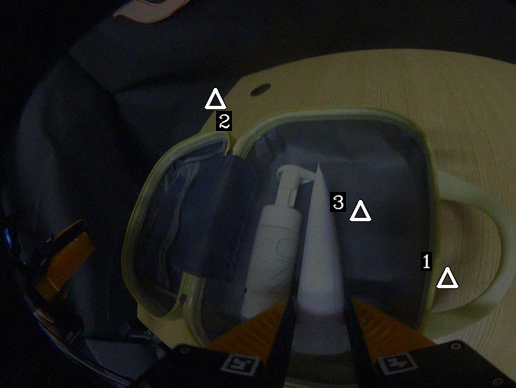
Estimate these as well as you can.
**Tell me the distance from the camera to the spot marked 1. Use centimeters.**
13.3

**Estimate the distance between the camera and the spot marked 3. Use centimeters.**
20.8

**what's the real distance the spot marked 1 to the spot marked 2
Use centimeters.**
81.0

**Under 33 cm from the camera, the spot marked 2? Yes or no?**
No.

